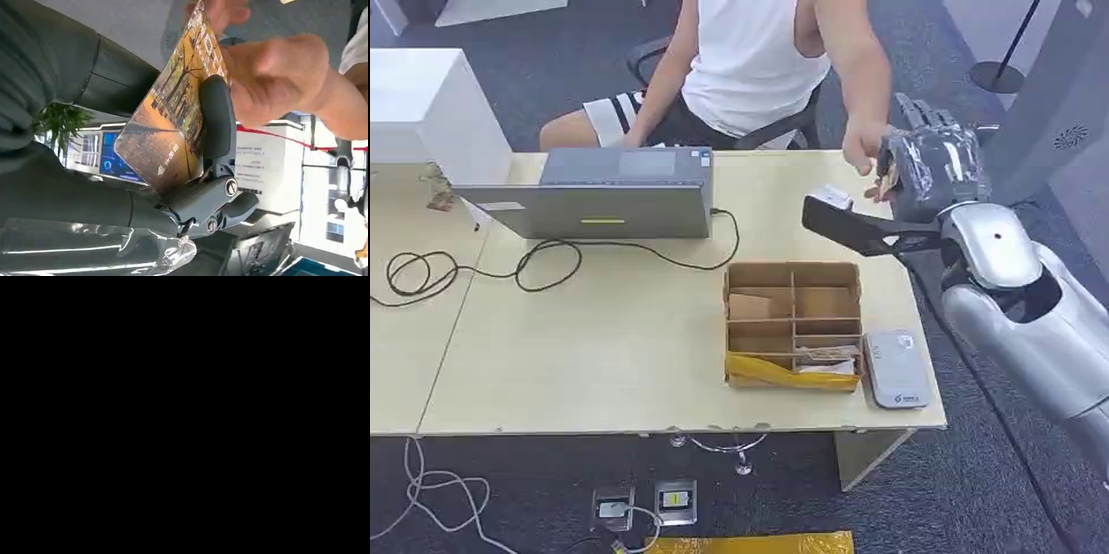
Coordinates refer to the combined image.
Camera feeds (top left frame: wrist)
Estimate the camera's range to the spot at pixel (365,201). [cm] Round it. 130 cm
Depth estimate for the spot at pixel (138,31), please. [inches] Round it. 83 in
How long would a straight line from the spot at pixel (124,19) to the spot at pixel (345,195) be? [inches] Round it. 78 in
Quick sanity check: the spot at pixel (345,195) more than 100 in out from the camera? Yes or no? No
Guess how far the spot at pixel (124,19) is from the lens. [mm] 1924 mm
